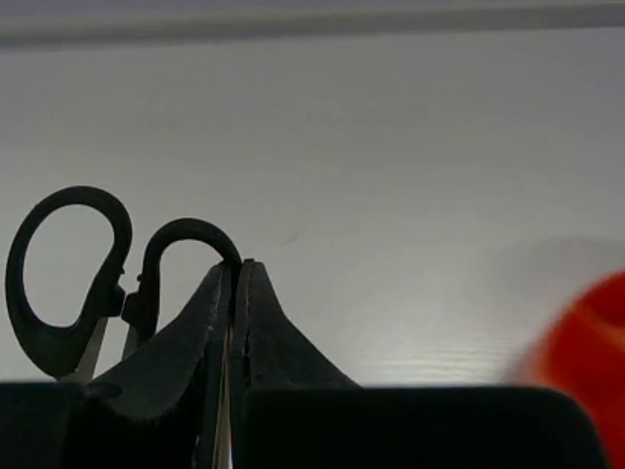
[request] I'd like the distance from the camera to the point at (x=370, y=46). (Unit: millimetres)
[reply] About 504 mm.
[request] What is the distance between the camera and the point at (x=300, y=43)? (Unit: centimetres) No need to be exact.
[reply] About 51 cm.
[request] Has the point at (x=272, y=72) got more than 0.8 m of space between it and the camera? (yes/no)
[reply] No.
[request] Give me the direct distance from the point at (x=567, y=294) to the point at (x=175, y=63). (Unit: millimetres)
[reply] About 360 mm.
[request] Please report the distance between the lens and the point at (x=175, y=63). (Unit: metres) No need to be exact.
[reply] About 0.52 m.
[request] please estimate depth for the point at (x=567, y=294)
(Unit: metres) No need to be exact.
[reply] About 0.40 m.
